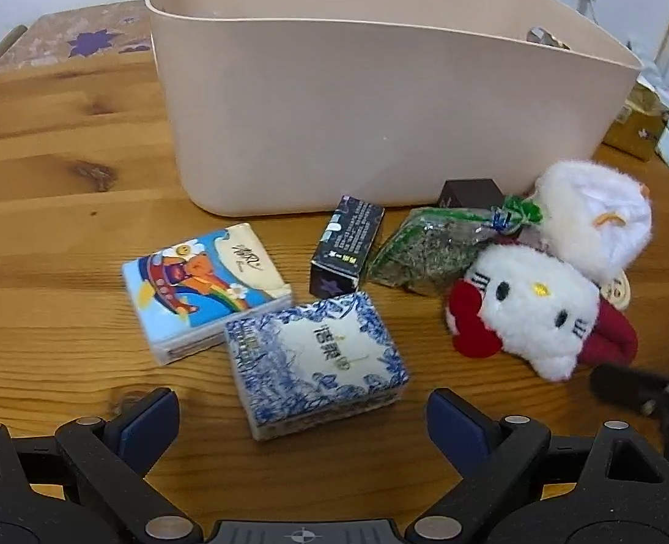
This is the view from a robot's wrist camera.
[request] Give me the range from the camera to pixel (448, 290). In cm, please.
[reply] ~21.4 centimeters
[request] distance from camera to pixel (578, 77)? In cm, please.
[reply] ~19.9 centimeters
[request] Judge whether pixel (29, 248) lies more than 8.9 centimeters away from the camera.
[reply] yep
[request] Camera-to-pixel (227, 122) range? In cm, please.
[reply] ~18.7 centimeters
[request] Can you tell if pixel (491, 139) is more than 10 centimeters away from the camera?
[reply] yep
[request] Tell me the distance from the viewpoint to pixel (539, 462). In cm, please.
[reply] ~8.4 centimeters
